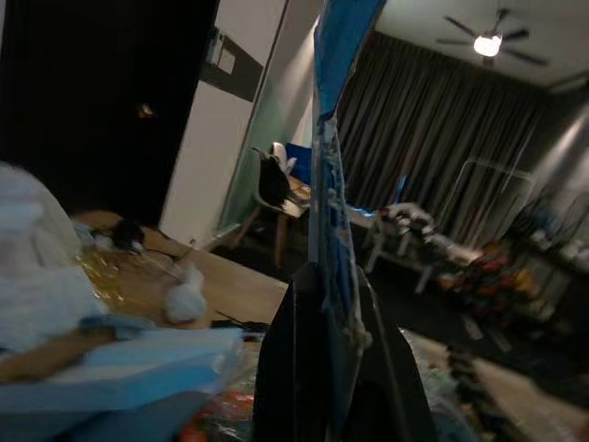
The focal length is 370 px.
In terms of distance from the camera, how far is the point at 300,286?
0.258 feet

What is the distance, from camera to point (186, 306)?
20.10 inches

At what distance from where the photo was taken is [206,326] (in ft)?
1.681

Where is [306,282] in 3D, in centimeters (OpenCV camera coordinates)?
(0.2, 1.4, 8.0)

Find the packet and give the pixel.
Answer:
(333, 129)

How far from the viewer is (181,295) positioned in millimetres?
516

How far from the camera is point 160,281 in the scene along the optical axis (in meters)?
0.574

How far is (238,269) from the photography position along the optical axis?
2.449ft

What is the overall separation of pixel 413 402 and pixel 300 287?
0.030 m

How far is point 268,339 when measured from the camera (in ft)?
0.249

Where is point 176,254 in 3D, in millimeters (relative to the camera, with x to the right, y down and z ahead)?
(-219, 67, 680)

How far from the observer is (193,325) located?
0.506 m
